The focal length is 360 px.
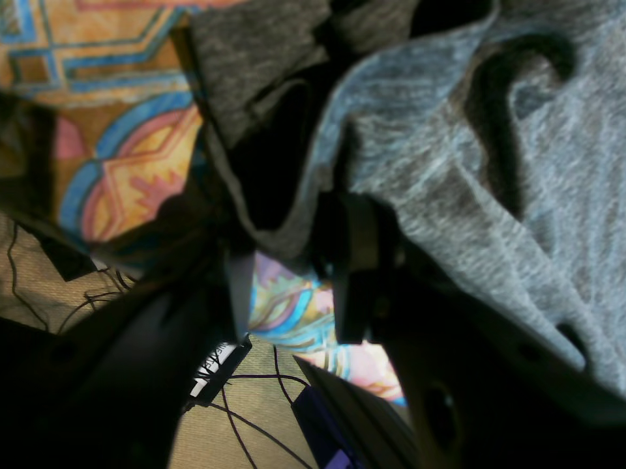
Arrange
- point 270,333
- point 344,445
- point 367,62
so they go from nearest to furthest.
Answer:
1. point 367,62
2. point 270,333
3. point 344,445

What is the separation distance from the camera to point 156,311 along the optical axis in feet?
0.227

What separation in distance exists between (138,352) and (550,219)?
17.8 cm

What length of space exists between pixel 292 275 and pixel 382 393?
0.335 ft

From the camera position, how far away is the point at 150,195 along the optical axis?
100mm

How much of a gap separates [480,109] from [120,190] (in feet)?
0.412

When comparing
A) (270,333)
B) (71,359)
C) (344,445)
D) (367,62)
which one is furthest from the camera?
(344,445)

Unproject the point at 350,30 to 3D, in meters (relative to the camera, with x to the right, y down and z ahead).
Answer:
(0.010, -0.053, 0.093)

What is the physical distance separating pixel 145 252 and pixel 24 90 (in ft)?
0.161

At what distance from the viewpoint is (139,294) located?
0.071 metres

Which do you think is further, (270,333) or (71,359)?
(270,333)

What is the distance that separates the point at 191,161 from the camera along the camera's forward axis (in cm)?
9.9

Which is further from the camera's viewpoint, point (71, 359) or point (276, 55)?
point (276, 55)

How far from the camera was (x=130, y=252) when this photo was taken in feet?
0.340

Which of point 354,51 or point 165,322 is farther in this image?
point 354,51

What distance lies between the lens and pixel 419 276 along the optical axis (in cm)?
7.7

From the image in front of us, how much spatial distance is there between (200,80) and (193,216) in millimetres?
38

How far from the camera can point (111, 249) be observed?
0.101 metres

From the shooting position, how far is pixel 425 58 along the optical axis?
0.094 m

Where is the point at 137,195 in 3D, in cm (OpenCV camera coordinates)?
(-4.9, -1.1, 9.8)

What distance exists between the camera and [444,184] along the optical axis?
0.403ft

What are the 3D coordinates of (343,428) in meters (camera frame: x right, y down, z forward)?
(0.036, 0.230, 0.418)

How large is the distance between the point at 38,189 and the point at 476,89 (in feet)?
0.468
